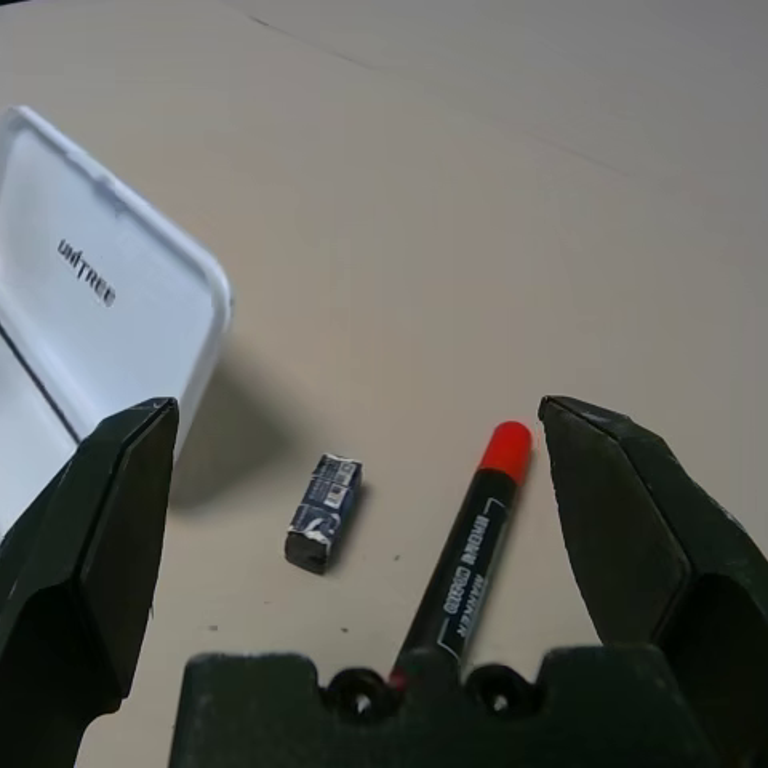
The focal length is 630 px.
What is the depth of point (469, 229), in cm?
38.2
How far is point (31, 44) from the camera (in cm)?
62.0
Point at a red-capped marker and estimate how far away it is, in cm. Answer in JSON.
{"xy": [442, 628], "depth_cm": 19.0}
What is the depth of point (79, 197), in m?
0.263
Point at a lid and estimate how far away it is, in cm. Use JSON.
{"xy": [112, 303], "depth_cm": 24.2}
